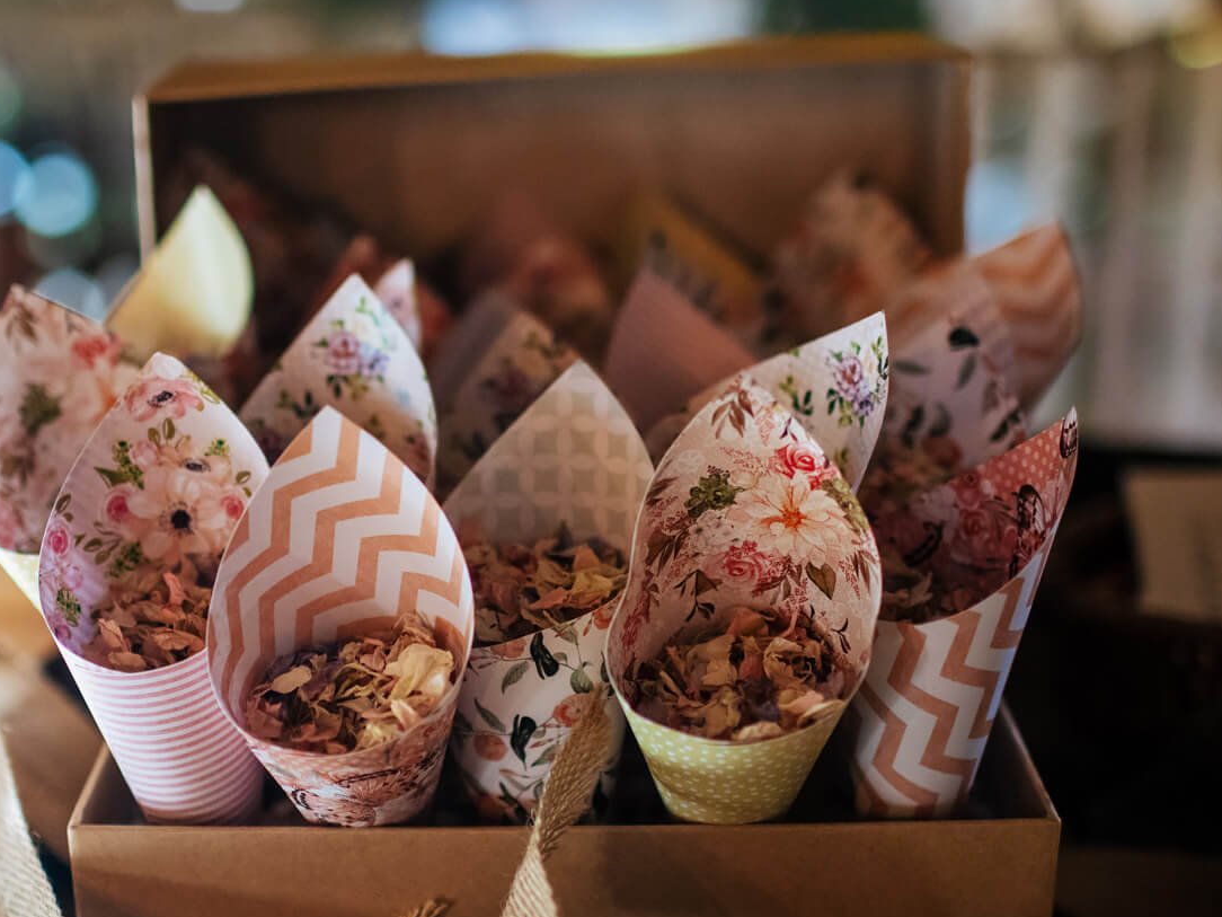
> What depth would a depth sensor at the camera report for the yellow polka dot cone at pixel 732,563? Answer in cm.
~43.5 cm
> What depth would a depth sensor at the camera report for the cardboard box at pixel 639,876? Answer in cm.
~42.4 cm
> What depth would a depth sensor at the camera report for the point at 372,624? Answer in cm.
~43.9 cm
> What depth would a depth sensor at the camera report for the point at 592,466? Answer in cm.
~46.7 cm
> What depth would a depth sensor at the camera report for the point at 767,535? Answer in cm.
~42.9 cm
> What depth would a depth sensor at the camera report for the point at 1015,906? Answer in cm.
~42.7 cm
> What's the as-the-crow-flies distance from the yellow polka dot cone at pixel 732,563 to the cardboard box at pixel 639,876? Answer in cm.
~8.0 cm
